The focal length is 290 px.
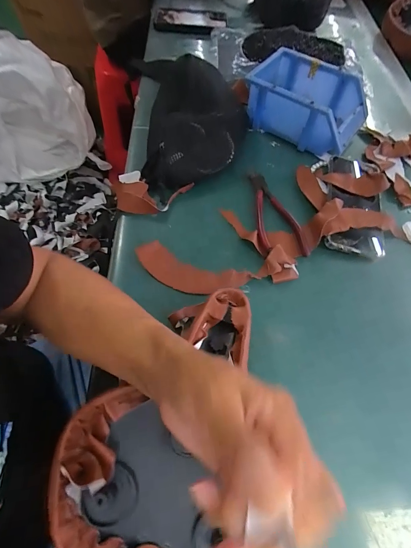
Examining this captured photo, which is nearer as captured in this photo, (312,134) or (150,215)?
(150,215)

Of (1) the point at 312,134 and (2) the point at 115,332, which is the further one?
(1) the point at 312,134

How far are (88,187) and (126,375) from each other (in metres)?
1.321

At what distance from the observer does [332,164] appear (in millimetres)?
457

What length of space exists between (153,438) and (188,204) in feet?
0.968

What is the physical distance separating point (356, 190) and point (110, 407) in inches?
16.32

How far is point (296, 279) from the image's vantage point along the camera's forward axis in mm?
364

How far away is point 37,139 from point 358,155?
1322mm

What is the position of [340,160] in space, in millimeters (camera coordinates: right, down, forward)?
(211, -176, 453)

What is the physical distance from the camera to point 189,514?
0.737ft

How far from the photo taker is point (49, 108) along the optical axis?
43.01 inches

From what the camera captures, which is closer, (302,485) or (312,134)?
(302,485)

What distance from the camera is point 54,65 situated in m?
1.107

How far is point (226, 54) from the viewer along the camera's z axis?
59.1 centimetres

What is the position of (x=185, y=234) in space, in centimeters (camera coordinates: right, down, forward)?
(-2.7, -5.4, 39.6)

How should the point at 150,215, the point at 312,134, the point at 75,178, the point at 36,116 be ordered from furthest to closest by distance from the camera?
the point at 75,178
the point at 36,116
the point at 312,134
the point at 150,215

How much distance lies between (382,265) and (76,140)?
129.2 centimetres

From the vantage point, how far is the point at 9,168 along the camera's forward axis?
1.252 meters

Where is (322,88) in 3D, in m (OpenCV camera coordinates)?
(0.199, -0.315, 0.494)

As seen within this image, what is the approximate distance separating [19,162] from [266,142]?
1.221 metres

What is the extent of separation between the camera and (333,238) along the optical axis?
0.379m

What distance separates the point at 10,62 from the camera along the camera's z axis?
3.598 feet

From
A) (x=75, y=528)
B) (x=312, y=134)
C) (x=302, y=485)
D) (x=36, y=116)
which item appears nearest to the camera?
(x=302, y=485)
